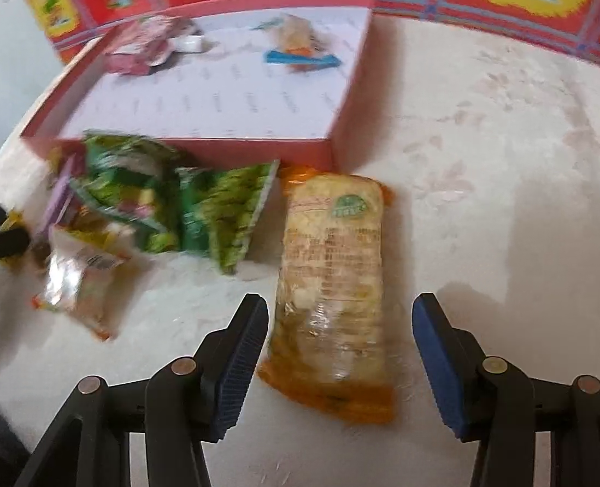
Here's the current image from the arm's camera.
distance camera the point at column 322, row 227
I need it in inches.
approximately 4.8 in
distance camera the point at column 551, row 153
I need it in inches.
approximately 5.8 in
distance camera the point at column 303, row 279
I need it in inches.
approximately 4.6 in
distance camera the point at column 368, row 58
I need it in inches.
approximately 8.3 in
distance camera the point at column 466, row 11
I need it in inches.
approximately 8.1 in
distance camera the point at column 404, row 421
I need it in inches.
approximately 4.5 in
